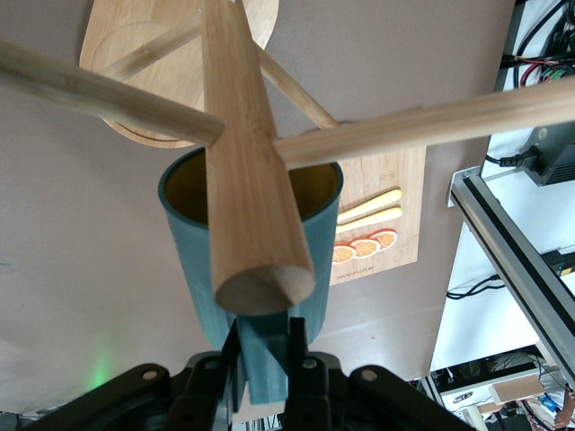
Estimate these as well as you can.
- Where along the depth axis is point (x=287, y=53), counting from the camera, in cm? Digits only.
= 33.3
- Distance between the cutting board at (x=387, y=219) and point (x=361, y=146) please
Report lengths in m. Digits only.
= 0.462
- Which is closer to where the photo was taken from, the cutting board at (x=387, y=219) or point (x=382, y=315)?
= cutting board at (x=387, y=219)
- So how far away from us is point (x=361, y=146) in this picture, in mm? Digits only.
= 93
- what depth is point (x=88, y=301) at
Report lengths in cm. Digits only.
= 59.1
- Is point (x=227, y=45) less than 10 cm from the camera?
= No
